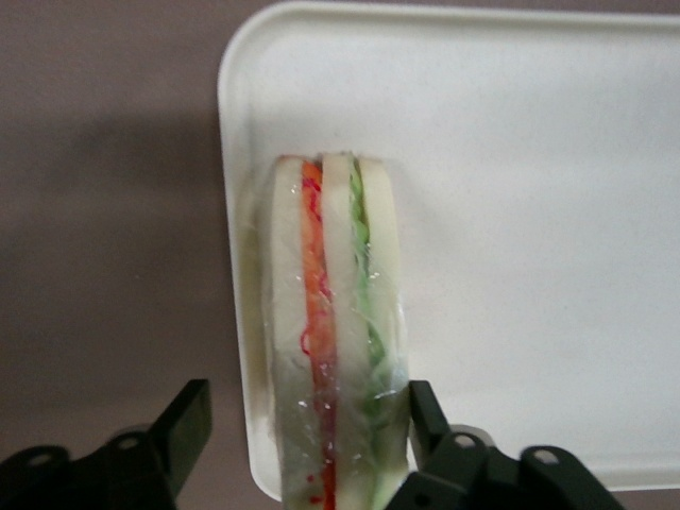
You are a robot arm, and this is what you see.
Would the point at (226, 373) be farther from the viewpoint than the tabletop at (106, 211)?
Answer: yes
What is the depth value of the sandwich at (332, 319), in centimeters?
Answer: 13.6 cm
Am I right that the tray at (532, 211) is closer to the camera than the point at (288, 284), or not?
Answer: no
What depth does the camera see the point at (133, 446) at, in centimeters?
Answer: 10.7 cm
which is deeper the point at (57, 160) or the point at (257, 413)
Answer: the point at (257, 413)
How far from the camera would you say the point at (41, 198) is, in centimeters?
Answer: 18.7 cm
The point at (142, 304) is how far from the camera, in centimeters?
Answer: 21.0 cm
